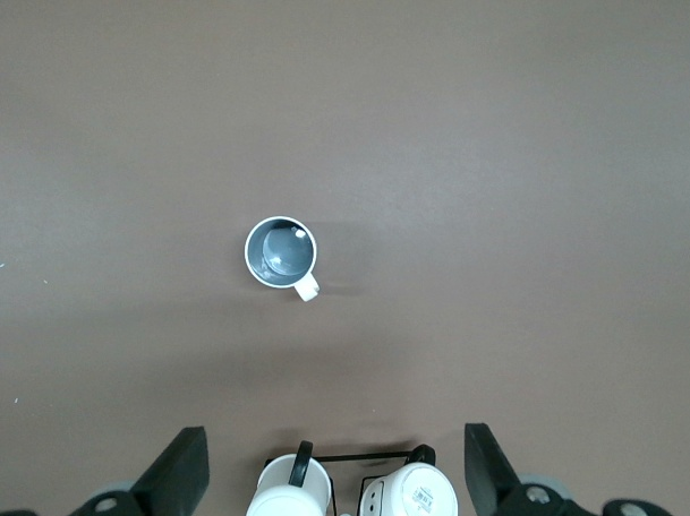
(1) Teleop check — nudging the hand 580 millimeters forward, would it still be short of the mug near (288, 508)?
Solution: No
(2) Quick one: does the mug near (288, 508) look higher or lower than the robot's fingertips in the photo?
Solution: Lower
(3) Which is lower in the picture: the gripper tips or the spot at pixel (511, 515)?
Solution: The spot at pixel (511, 515)
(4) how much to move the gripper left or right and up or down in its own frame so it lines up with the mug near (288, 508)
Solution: Left: 3 inches / down: 9 inches
